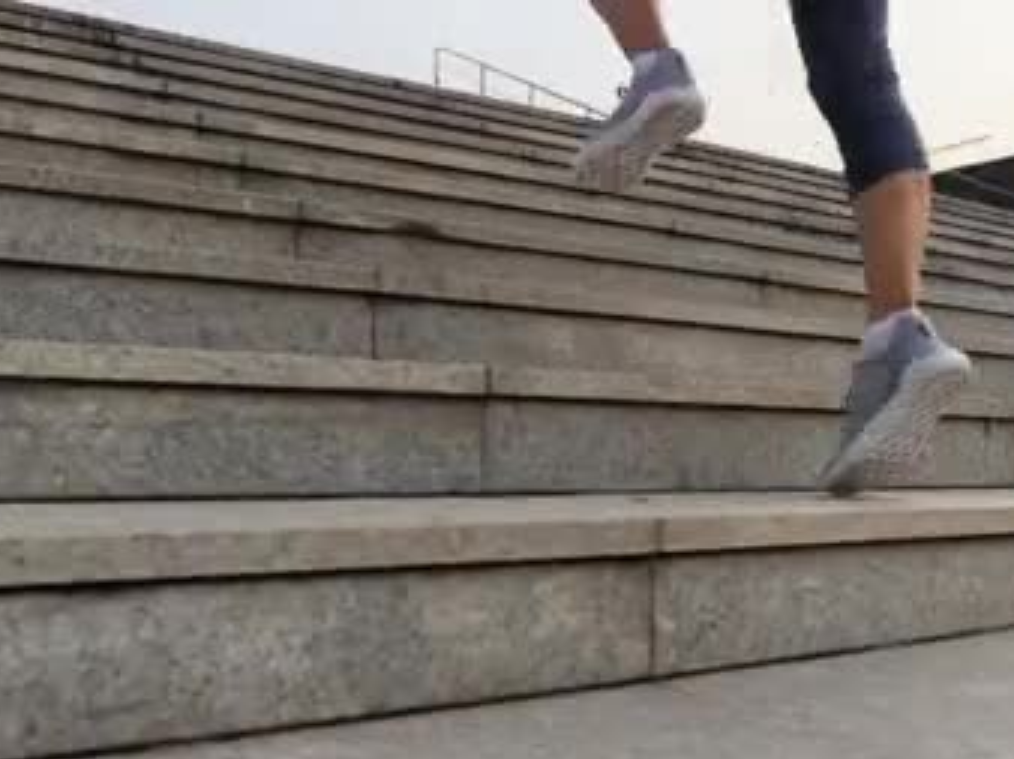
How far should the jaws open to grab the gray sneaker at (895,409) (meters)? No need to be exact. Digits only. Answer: 0.1
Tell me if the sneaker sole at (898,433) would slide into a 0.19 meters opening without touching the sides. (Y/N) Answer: Y.
